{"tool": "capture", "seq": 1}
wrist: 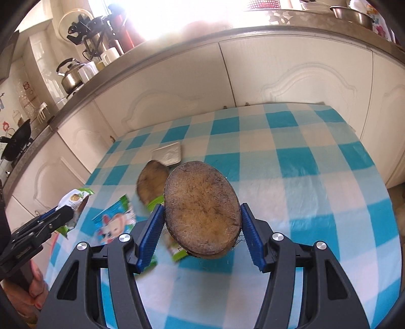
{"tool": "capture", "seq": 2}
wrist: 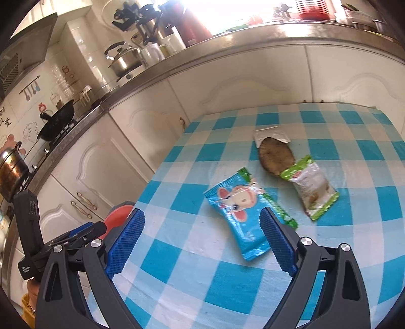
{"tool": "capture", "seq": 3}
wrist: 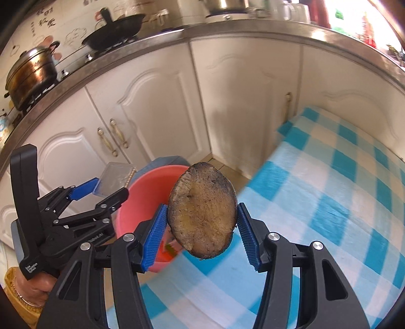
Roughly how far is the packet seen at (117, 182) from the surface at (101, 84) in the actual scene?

approx. 36.9cm

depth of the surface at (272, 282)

approx. 4.3cm

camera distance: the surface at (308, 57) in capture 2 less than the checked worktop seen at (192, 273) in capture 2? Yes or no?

no

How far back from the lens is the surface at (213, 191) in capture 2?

approx. 22.7cm

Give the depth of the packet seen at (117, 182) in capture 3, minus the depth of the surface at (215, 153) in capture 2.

-11.6cm

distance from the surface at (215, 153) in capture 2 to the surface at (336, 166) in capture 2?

approx. 23.1cm

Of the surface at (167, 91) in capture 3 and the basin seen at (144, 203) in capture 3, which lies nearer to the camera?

the basin seen at (144, 203) in capture 3

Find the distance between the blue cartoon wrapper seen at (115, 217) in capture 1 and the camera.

approx. 19.2cm

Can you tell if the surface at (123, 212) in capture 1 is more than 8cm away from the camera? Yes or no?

yes

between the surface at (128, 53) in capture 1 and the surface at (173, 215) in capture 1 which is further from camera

the surface at (128, 53) in capture 1

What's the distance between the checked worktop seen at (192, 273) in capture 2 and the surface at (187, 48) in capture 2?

approx. 45.5cm

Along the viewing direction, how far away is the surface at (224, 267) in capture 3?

approx. 13.5cm

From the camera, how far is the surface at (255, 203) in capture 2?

approx. 18.8cm

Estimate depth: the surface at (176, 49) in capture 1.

approx. 25.1cm

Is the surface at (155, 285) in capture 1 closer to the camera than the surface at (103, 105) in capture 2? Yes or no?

yes

